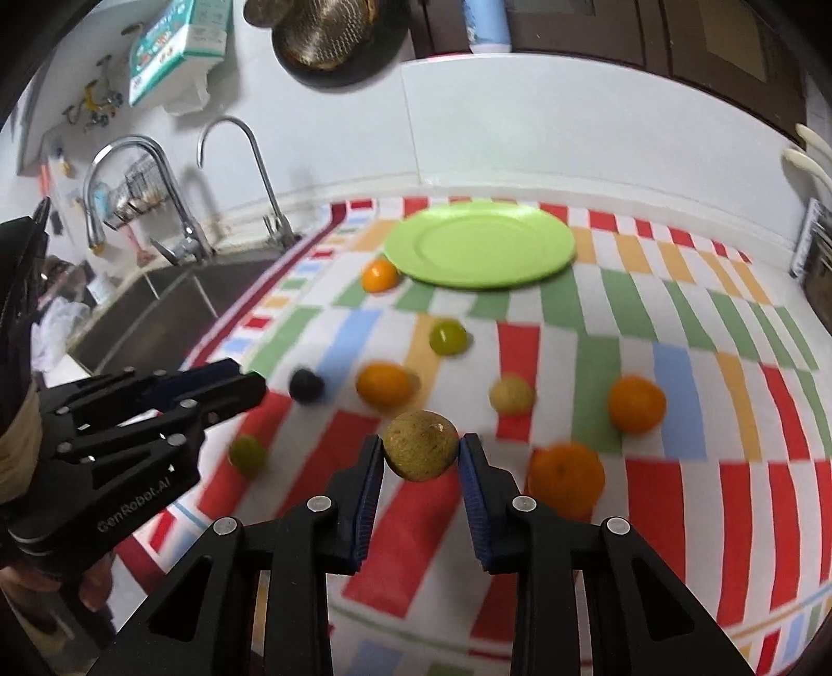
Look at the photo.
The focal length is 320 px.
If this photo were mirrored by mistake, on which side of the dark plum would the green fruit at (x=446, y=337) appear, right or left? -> Left.
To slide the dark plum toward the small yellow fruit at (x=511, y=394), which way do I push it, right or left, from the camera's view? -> Right.
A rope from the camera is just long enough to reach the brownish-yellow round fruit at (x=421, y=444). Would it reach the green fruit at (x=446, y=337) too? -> No.
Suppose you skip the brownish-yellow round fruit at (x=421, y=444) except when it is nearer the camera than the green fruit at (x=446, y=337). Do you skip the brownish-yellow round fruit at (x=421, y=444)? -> No.
